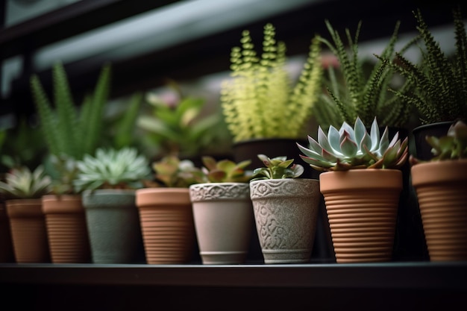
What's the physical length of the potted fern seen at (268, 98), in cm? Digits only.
17.4

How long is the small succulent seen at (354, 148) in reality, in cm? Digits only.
10.6

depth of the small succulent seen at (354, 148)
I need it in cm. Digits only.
67.2

